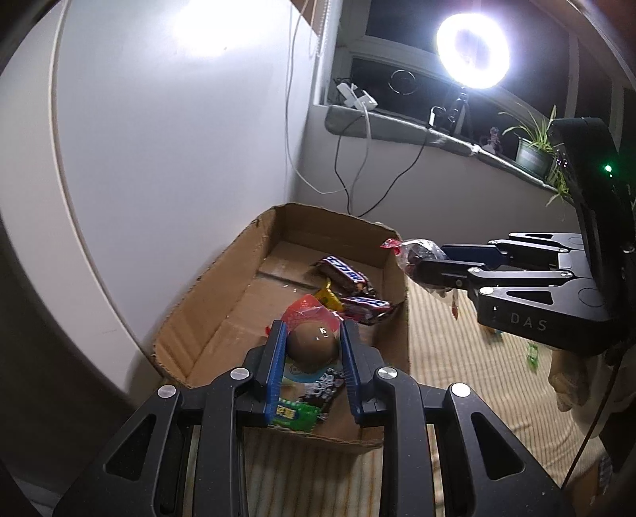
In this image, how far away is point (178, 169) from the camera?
16.3 centimetres

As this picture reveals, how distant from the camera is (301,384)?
0.180 metres

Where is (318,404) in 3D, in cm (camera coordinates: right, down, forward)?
(0.4, 10.9, 16.8)

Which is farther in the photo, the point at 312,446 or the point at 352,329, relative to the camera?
the point at 312,446

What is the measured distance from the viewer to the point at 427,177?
59.9 cm

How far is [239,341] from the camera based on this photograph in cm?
21.3

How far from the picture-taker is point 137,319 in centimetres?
14.6

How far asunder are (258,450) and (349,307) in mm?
150

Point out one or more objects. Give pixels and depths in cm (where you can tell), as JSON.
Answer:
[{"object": "brown egg-shaped snack", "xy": [312, 344], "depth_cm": 10.6}, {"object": "open cardboard box", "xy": [223, 279], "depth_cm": 22.2}, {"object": "ring light", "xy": [473, 50]}]

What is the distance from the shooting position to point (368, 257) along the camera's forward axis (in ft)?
1.084

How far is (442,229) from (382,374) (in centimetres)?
72.2

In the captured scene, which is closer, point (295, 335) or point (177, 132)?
point (295, 335)

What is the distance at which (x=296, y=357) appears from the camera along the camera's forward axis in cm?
10.7

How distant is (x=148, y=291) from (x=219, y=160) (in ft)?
0.484

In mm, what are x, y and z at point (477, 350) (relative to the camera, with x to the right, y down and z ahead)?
(201, 106, 237)

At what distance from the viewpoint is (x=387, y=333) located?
0.213 metres

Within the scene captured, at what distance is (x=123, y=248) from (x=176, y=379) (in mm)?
90

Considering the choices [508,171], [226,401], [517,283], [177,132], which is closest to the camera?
[226,401]
